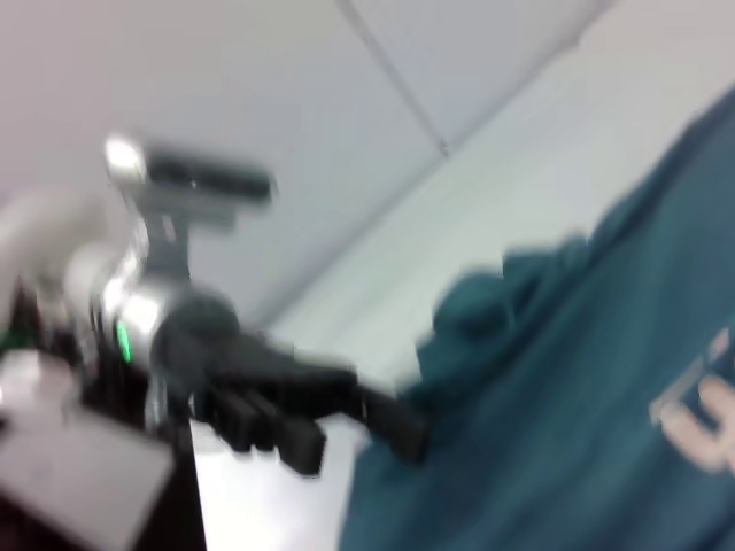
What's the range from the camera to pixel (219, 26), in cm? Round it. Approximately 75 centimetres.
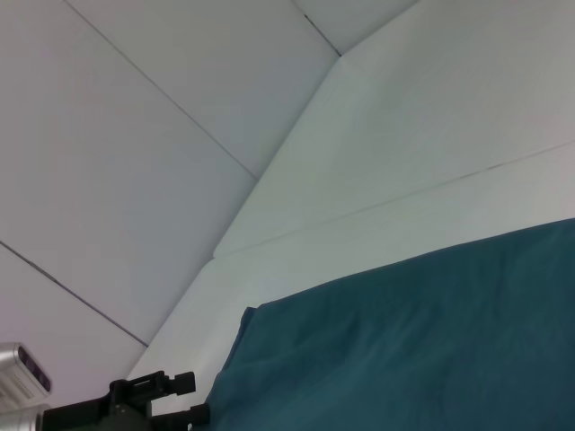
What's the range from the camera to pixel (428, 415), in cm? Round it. Approximately 35 centimetres.
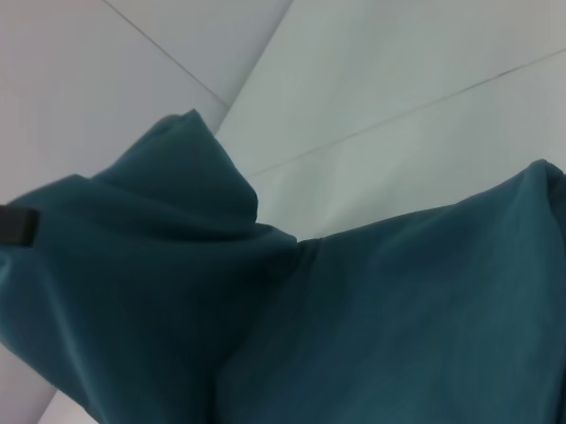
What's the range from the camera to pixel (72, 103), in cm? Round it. Approximately 95 centimetres.
